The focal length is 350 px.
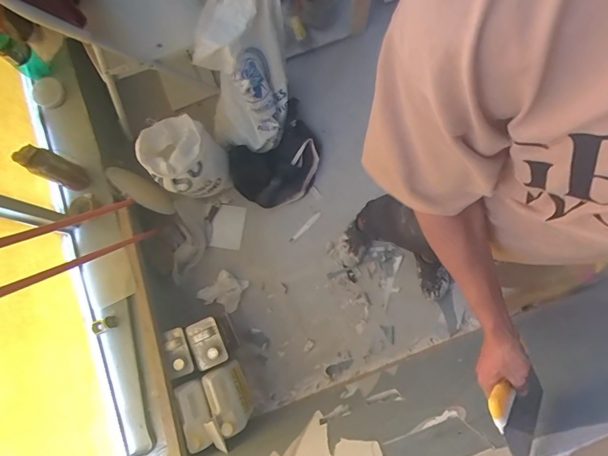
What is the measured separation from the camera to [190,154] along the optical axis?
45.39 inches

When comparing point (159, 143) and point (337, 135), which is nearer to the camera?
point (159, 143)

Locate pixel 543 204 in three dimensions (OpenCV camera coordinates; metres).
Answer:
(0.271, -0.027, 0.402)

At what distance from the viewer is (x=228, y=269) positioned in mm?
1457

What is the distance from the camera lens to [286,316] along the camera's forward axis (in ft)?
4.615

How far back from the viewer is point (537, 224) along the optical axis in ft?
1.567

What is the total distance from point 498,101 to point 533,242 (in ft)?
1.145

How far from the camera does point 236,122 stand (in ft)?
4.442

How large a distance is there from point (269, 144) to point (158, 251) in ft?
1.971

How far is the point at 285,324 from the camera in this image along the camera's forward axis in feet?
4.589

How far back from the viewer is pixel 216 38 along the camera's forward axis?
1.023 m

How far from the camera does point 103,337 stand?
1.147 meters

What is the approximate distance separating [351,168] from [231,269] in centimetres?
63.8

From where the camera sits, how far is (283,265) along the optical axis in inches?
56.90

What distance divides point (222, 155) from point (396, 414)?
3.205 feet

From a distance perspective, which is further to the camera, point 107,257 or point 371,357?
point 371,357

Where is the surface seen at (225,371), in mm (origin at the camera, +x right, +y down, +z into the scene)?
(-264, 486, 1198)

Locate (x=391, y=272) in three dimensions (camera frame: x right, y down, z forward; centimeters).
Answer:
(34.8, 17.7, 140.8)

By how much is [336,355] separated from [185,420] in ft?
1.875

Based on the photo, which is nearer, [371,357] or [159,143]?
[159,143]

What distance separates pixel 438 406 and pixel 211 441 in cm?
72.6
